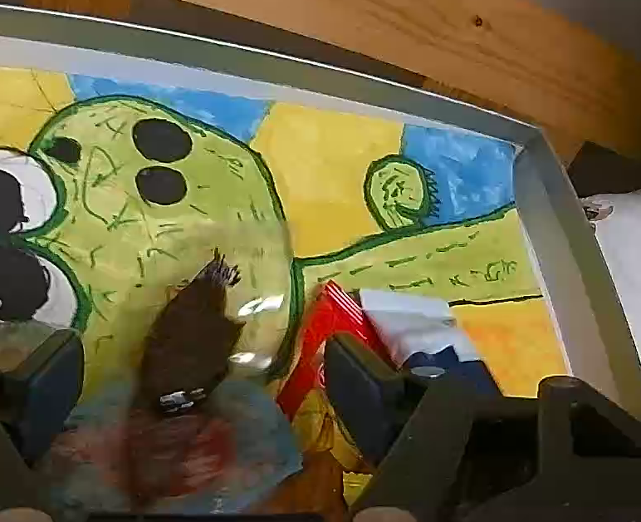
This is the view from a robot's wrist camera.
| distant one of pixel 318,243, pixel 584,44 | pixel 584,44 |
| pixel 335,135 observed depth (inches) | 11.0 |
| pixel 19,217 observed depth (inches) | 8.0 |
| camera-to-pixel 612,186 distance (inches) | 13.9 |
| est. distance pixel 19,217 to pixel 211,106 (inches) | 3.8 |
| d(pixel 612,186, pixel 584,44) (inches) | 3.8 |
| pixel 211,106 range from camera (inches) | 10.3 |
